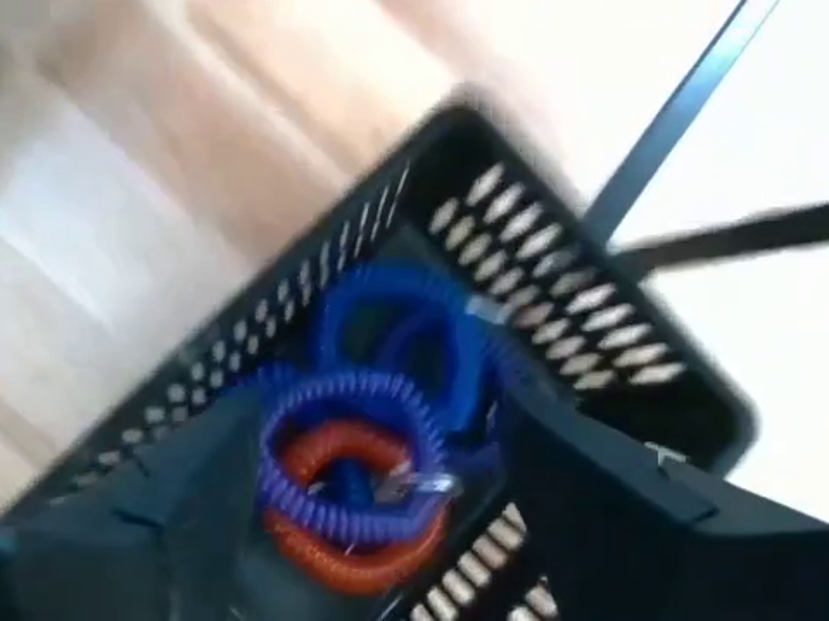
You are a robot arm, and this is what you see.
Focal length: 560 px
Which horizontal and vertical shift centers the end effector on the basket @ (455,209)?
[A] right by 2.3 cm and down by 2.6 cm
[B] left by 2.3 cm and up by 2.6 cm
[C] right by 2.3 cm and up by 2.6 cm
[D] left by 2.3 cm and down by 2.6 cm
[C]
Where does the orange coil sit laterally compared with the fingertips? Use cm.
Left by 0.3 cm
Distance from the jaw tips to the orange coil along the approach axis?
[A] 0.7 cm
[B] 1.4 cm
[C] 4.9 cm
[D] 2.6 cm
[D]
